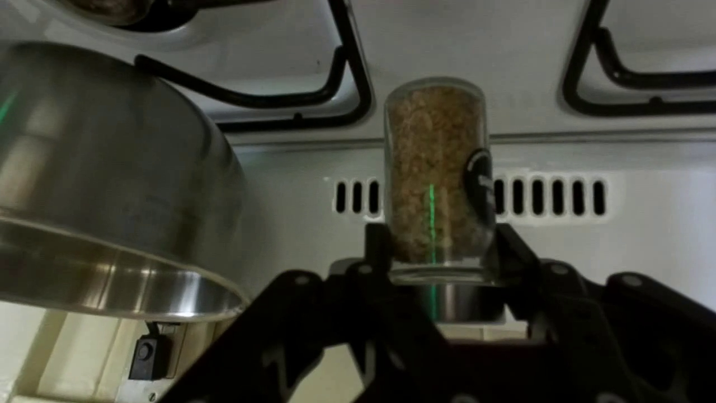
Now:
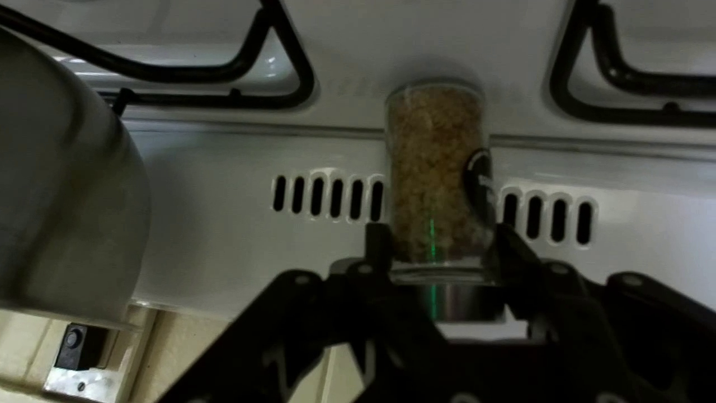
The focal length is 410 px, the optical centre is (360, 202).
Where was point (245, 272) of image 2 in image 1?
[315, 267]
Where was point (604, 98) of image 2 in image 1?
[605, 97]
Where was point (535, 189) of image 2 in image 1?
[556, 175]
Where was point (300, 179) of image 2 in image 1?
[357, 184]
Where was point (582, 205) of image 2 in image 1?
[595, 184]
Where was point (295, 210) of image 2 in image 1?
[356, 211]
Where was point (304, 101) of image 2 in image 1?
[360, 118]
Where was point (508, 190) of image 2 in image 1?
[534, 177]
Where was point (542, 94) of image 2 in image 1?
[556, 98]
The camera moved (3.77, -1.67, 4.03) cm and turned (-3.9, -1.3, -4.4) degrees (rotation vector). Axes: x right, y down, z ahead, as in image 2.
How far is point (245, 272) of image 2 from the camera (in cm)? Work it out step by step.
In image 1: (315, 267)
Lens distortion: small
Corrected for the turn = (315, 267) rotated by (3.9, 1.3, 4.4) degrees = (321, 235)
Shift in x = 321 − 245 = 76 px
Pixels from centre = 321 − 360 = -39 px
Depth = (focal length × move right − pixels from centre × move ahead) ÷ shift = (410 × 3.77 − (-39) × 4.03) ÷ 76 = (1545.7 − (-157.17)) ÷ 76 = 1702.87 ÷ 76 = 22.4 cm
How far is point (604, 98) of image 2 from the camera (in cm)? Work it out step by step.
In image 1: (605, 97)
Lens distortion: small
Corrected for the turn = (605, 97) rotated by (3.9, 1.3, 4.4) degrees = (631, 85)
Shift in x = 631 − 604 = 27 px
Pixels from centre = 631 − 360 = 271 px
Depth = (focal length × move right − pixels from centre × move ahead) ÷ shift = (410 × 3.77 − 271 × 4.03) ÷ 27 = (1545.7 − 1092.13) ÷ 27 = 453.57 ÷ 27 = 16.8 cm
